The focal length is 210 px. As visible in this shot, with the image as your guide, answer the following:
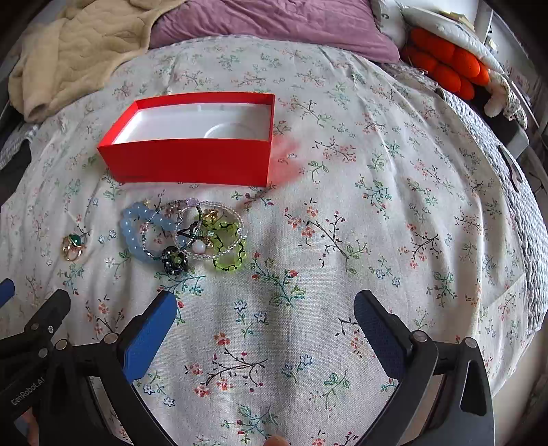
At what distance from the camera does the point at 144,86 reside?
28.7 cm

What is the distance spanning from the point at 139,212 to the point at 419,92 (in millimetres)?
571

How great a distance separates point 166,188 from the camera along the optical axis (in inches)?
7.67

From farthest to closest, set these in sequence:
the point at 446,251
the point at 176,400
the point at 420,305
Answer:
the point at 446,251
the point at 420,305
the point at 176,400

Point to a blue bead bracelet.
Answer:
(132, 233)

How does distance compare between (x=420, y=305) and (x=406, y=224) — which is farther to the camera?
(x=406, y=224)

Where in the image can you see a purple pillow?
(274, 27)

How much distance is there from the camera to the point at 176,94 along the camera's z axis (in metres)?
0.20

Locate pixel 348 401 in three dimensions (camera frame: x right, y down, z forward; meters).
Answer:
(0.063, 0.133, 0.117)

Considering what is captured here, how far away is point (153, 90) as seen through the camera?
0.945 feet

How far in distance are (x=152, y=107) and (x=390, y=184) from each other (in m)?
0.31

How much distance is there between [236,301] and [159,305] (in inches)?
2.98

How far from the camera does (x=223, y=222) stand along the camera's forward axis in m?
0.18

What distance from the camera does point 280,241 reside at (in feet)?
0.59

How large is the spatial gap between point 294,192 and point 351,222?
0.06 meters

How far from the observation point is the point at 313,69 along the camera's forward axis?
1.024 feet

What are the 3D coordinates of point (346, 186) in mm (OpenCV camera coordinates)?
(83, -49, 212)

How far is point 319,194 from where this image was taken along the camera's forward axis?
20.1cm

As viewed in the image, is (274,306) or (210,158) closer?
(274,306)
